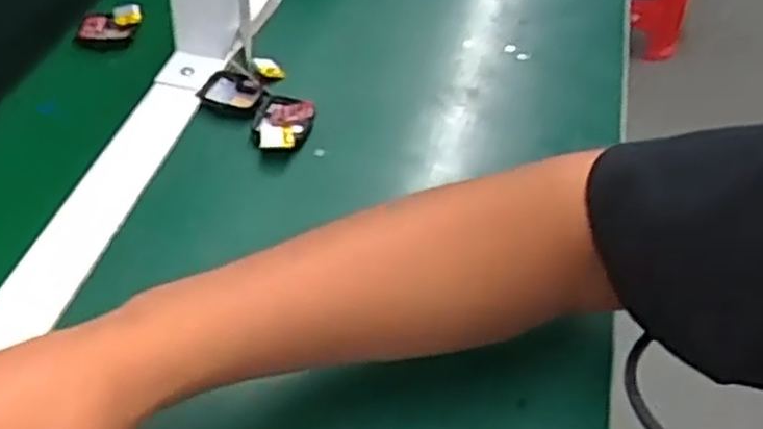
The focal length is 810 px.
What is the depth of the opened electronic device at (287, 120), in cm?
56.8
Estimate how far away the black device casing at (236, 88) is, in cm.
59.6
